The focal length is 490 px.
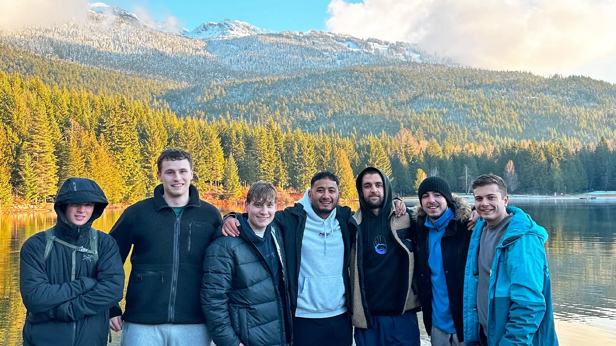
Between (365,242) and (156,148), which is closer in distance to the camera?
(365,242)

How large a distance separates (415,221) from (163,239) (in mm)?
2386

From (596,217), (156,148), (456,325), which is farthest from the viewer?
(156,148)

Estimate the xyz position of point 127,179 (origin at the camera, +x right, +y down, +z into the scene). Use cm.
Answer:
(-2035, 73, 5527)

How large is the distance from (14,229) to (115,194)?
23559 millimetres

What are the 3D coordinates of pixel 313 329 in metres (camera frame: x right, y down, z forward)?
(0.05, 1.44, 4.49)

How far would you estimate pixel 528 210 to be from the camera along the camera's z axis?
4727cm

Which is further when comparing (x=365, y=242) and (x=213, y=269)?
(x=365, y=242)

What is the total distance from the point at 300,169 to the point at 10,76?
41493 millimetres

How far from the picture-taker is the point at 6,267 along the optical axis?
1517cm

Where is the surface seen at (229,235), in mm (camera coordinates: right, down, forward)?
(-651, 524, 4063)

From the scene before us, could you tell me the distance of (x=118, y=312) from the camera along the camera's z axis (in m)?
4.28

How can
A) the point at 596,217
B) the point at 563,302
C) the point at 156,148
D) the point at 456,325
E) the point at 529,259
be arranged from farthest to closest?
the point at 156,148 → the point at 596,217 → the point at 563,302 → the point at 456,325 → the point at 529,259

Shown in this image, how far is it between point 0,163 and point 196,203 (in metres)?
46.2

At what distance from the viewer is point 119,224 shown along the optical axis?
4217mm

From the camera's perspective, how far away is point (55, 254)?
367cm

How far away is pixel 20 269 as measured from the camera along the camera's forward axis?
11.5 feet

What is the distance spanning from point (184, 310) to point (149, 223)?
0.78m

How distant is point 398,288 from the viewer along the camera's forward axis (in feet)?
15.4

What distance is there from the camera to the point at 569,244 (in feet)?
65.8

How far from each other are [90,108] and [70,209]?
2620 inches

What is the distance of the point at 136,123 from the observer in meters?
63.4
